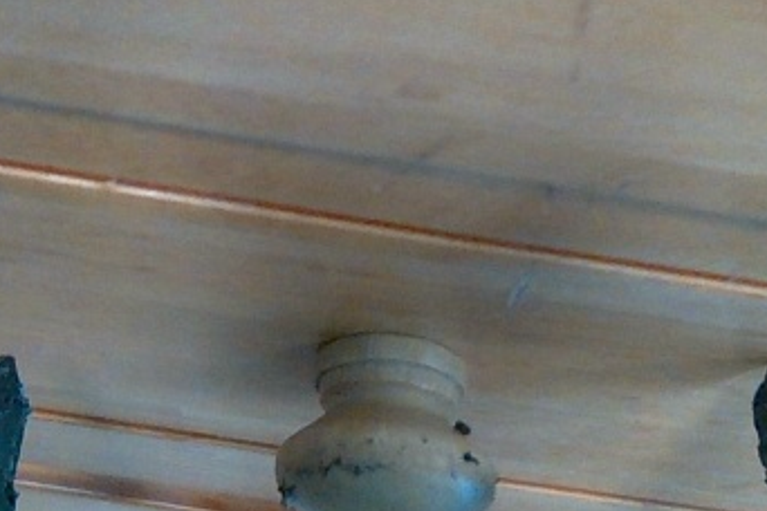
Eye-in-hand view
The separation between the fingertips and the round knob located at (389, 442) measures 0.01 metres.
